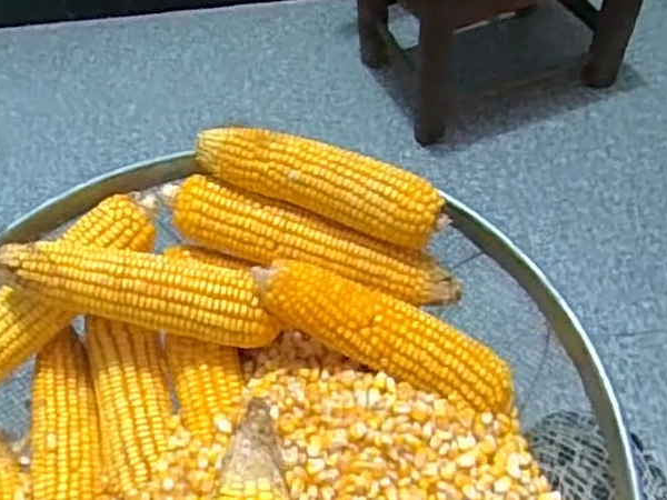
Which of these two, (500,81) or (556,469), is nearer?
(556,469)

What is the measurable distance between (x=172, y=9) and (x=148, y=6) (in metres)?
0.048

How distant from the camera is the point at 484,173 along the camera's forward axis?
1072 millimetres

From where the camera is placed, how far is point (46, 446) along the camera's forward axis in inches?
18.72

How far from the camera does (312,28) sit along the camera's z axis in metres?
1.263

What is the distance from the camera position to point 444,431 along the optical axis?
1.511 ft

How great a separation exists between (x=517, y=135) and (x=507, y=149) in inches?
1.33

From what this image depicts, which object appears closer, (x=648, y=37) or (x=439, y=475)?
(x=439, y=475)

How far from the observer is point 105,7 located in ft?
4.317

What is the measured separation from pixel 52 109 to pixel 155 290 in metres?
0.876

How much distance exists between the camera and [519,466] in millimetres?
452

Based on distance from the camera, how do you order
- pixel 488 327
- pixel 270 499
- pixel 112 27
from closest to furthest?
pixel 270 499 → pixel 488 327 → pixel 112 27

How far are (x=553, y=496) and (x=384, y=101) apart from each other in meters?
0.836

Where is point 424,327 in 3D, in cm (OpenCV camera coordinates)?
(6.3, 5.4, 47.5)

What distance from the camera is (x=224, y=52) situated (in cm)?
125.1

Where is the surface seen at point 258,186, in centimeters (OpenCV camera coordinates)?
(-5.8, -4.9, 51.6)

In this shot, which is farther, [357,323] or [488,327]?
[488,327]

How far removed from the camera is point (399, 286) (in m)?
0.511

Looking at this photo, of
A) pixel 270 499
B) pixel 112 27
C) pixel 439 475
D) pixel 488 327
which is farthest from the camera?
pixel 112 27

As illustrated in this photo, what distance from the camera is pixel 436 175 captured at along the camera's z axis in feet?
3.525

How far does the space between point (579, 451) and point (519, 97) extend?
0.767 metres

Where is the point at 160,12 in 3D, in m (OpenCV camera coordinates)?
(-0.342, -0.469, 1.318)

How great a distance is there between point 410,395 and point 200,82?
89.9cm
